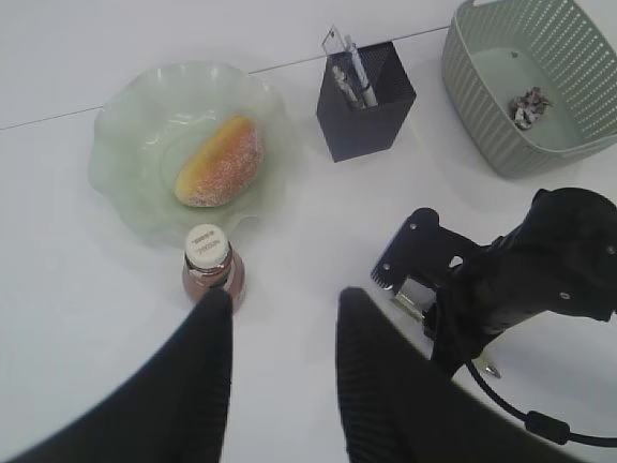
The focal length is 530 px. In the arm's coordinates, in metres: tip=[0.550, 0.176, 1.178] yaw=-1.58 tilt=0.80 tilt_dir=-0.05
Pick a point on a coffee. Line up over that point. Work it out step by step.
Coffee: pixel (212, 271)
Spot straight below the gripper: (258, 404)
Offset right in the image ≈ -0.039 m
Offset up in the image ≈ 0.088 m
Image right, in the arm's axes = (cos(yaw), sin(yaw)) = (cos(-1.58), sin(-1.58)) = (-0.009, -1.000)
Image up, in the arm's axes = (-sin(yaw), cos(yaw)) = (1.000, -0.009)
Move = offset right × image right + offset up × image up = -0.039 × (-0.009, -1.000) + 0.088 × (1.000, -0.009) = (0.088, 0.038) m
Target = tip + move = (0.550, 0.176) + (0.088, 0.038) = (0.638, 0.214) m
Length of the move = √(0.088² + 0.038²) = 0.096 m
Lined up before the move (within 0.02 m)? 0.096 ≥ 0.02, so no
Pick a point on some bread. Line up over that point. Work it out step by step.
Bread: pixel (219, 159)
Spot straight below the gripper: (258, 404)
Offset right in the image ≈ -0.046 m
Offset up in the image ≈ 0.230 m
Image right, in the arm's axes = (cos(yaw), sin(yaw)) = (cos(-1.58), sin(-1.58)) = (-0.009, -1.000)
Image up, in the arm's axes = (-sin(yaw), cos(yaw)) = (1.000, -0.009)
Move = offset right × image right + offset up × image up = -0.046 × (-0.009, -1.000) + 0.230 × (1.000, -0.009) = (0.230, 0.044) m
Target = tip + move = (0.550, 0.176) + (0.230, 0.044) = (0.780, 0.220) m
Length of the move = √(0.230² + 0.044²) = 0.234 m
Lined up before the move (within 0.02 m)? 0.234 ≥ 0.02, so no
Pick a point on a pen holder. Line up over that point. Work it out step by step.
Pen holder: pixel (364, 114)
Spot straight below the gripper: (258, 404)
Offset right in the image ≈ 0.099 m
Offset up in the image ≈ 0.262 m
Image right, in the arm's axes = (cos(yaw), sin(yaw)) = (cos(-1.58), sin(-1.58)) = (-0.009, -1.000)
Image up, in the arm's axes = (-sin(yaw), cos(yaw)) = (1.000, -0.009)
Move = offset right × image right + offset up × image up = 0.099 × (-0.009, -1.000) + 0.262 × (1.000, -0.009) = (0.261, -0.101) m
Target = tip + move = (0.550, 0.176) + (0.261, -0.101) = (0.811, 0.075) m
Length of the move = √(0.261² + (-0.101)²) = 0.280 m
Lined up before the move (within 0.02 m)? 0.280 ≥ 0.02, so no
